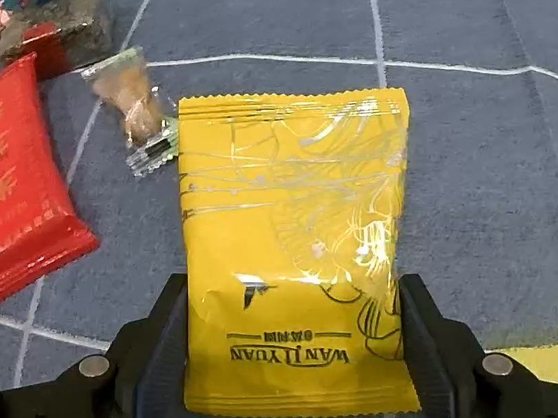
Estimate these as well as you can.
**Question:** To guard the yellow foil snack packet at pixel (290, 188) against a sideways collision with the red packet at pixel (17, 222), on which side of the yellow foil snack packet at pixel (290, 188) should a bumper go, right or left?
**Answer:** Left

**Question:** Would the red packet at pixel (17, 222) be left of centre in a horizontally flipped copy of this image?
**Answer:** No

